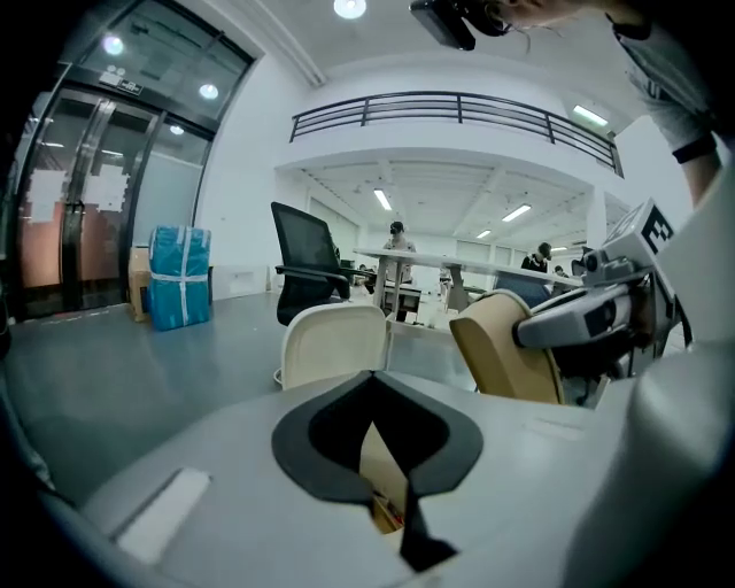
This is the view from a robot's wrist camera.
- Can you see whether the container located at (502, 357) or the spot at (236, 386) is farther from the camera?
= spot at (236, 386)
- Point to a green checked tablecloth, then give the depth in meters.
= not in the image
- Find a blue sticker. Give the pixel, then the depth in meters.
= no blue sticker in this image
